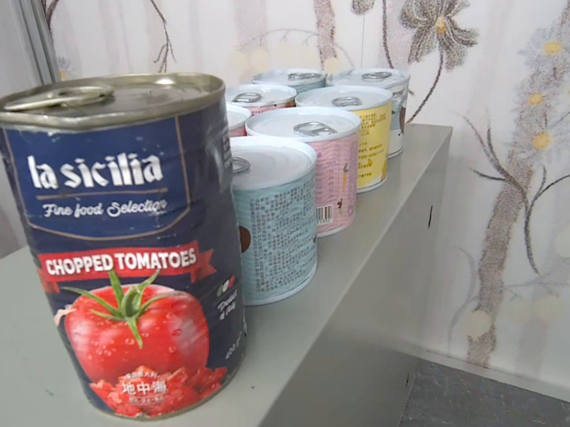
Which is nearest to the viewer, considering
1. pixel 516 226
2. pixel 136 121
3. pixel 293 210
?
pixel 136 121

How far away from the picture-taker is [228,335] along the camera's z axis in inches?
6.56

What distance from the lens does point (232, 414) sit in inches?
6.25

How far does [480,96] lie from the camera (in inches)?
22.61

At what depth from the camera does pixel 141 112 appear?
11.8 cm

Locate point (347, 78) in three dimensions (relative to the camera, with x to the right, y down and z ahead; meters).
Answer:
(0.057, -0.114, 0.416)

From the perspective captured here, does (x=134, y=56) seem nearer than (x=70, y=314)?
No

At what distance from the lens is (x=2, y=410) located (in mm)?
163

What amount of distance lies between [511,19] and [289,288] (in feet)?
1.548

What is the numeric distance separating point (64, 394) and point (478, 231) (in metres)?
0.588

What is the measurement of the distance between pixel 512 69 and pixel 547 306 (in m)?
0.309

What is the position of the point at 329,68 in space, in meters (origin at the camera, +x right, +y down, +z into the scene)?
(0.062, -0.191, 0.640)

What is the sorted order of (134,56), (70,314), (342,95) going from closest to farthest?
(70,314) < (342,95) < (134,56)

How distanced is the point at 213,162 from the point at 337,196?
0.144 metres

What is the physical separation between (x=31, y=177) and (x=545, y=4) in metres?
0.570

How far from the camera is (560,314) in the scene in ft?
2.021

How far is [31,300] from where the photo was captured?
0.229m

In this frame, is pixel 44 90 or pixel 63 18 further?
pixel 63 18

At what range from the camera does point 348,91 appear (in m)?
0.375

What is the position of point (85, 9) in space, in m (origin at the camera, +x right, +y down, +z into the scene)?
(-0.347, -0.328, 0.769)

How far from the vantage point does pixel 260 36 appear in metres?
0.665

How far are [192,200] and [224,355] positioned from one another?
64mm
